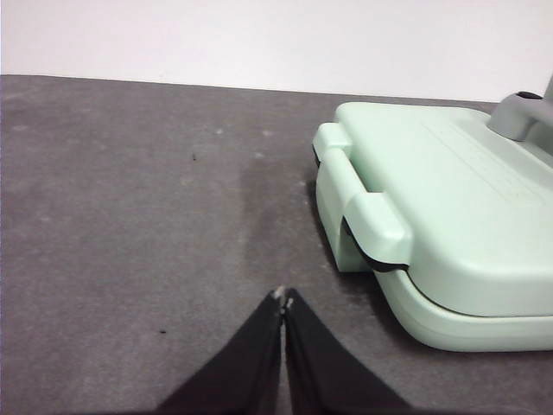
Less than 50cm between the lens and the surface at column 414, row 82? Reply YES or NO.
NO
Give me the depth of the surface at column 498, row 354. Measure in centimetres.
approximately 25.5cm
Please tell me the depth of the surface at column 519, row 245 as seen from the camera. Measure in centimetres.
approximately 20.8cm
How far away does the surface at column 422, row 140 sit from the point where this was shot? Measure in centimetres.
approximately 31.7cm
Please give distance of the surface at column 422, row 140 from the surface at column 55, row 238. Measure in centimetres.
approximately 29.8cm
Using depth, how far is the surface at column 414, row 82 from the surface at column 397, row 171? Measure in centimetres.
approximately 51.5cm
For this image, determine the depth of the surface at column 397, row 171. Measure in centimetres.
approximately 26.7cm
